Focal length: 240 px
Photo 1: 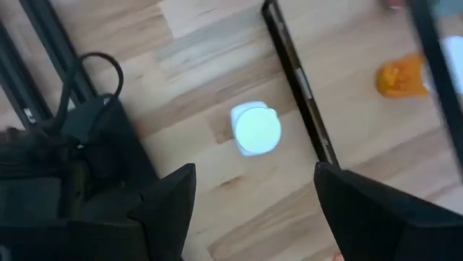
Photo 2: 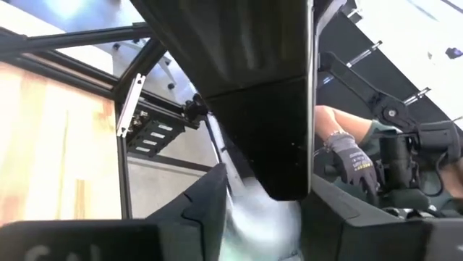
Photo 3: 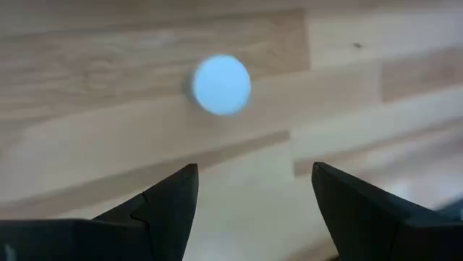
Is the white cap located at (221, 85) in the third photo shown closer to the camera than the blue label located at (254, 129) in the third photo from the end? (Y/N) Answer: Y
